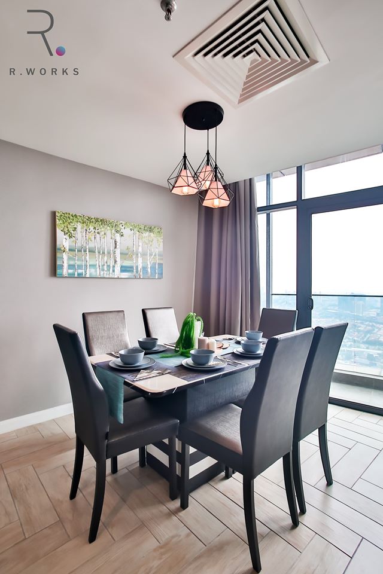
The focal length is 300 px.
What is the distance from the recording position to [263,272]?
3861 mm

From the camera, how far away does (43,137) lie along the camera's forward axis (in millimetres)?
2527

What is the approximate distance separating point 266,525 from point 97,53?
2651 millimetres

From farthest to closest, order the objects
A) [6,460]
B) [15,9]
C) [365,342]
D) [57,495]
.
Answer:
[365,342] > [6,460] > [57,495] > [15,9]

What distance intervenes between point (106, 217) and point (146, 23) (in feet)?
6.85

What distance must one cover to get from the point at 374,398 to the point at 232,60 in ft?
10.6

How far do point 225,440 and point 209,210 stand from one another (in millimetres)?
3220

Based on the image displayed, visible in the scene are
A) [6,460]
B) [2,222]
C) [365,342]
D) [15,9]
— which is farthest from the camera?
[365,342]

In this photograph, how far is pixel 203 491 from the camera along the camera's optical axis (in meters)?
1.87

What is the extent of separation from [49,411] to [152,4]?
312cm

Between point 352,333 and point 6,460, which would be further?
point 352,333

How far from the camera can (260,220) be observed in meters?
3.94

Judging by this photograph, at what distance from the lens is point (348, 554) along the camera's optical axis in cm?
143

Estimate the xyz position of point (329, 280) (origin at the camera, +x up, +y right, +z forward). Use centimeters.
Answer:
(7, 151, 331)

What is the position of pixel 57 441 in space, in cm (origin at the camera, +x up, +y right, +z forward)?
(-127, -111, 249)

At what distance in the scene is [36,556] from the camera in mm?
1414

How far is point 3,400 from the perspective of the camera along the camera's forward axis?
2637 millimetres

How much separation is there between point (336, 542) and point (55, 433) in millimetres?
2211

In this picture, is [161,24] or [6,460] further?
[6,460]

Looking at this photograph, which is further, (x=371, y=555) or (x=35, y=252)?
(x=35, y=252)

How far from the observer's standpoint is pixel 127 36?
4.89 feet

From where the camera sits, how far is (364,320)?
122 inches

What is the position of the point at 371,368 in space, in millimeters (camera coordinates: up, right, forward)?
(-834, 1841, 3088)
